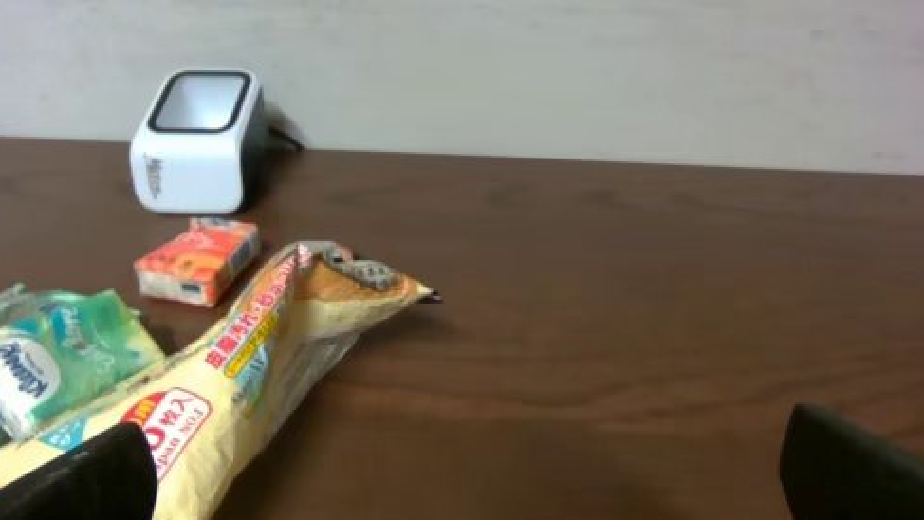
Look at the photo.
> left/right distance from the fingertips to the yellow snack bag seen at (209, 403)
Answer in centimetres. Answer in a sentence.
Laterally, the yellow snack bag seen at (209, 403) lies away from the gripper tips by 9.4 centimetres left.
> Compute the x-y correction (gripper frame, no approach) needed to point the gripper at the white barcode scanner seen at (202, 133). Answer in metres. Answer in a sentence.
In the gripper's frame, pointing the fingers straight at the white barcode scanner seen at (202, 133) calls for a shift of 0.200 metres left and 0.046 metres down.
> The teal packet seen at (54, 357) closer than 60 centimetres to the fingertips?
Yes.
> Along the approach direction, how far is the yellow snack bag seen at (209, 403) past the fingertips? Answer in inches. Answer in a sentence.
The approach depth from the fingertips to the yellow snack bag seen at (209, 403) is about 4.5 inches.
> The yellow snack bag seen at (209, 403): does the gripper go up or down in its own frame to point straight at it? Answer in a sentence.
For pointing at the yellow snack bag seen at (209, 403), the required vertical shift in gripper coordinates is down.
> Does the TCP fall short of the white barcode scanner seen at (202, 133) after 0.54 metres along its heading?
No.
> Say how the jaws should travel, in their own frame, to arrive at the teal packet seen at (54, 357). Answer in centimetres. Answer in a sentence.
The fingertips will meet the teal packet seen at (54, 357) after a gripper-frame move of 18.8 centimetres left, 9.4 centimetres down and 16.4 centimetres forward.
